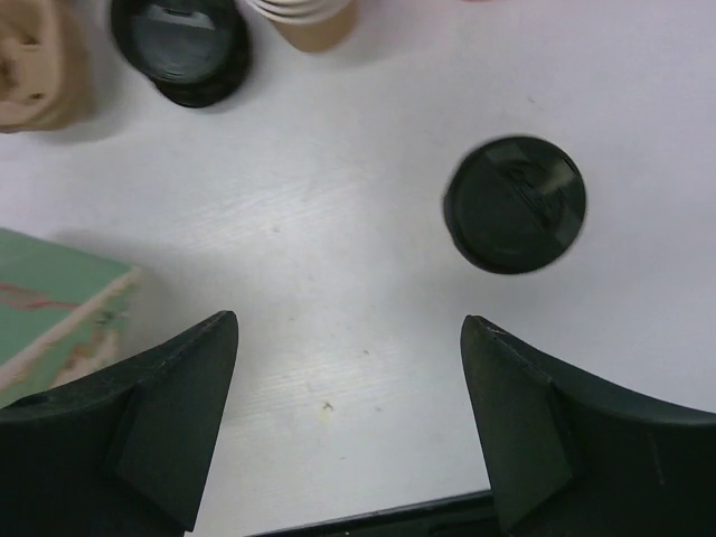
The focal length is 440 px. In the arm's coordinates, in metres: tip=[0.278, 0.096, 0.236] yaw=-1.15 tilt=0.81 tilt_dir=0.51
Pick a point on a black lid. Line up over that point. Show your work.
Black lid: at (516, 198)
Where the gripper would land: (375, 272)
Error right in the image ≈ 0.090 m
Error up in the image ≈ 0.054 m
Image right, in the arm's axes = (cos(yaw), sin(yaw)) = (cos(-1.15), sin(-1.15)) = (0.408, -0.913)
Image up, in the arm's axes = (-sin(yaw), cos(yaw)) = (0.913, 0.408)
Move = error right * image right + error up * image up = 0.090 * (0.408, -0.913) + 0.054 * (0.913, 0.408) = (0.086, -0.060) m
Target = tip + move = (0.278, 0.096) + (0.086, -0.060) = (0.364, 0.036) m
Distance to move = sqrt(0.086^2 + (-0.060)^2) = 0.105 m
Lined up already (within 0.02 m)? 0.105 >= 0.02, so no
